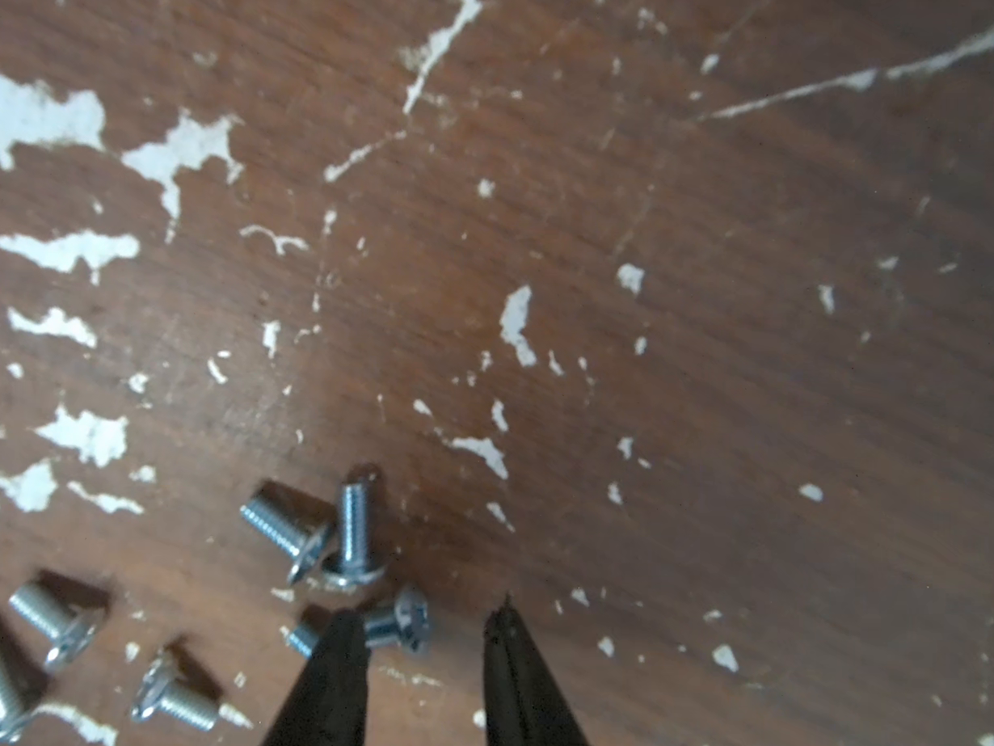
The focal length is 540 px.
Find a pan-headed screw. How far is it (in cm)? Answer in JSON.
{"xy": [305, 542], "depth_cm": 9.4}
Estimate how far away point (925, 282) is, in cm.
8.4
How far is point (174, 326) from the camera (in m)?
0.09
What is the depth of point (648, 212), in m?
0.08
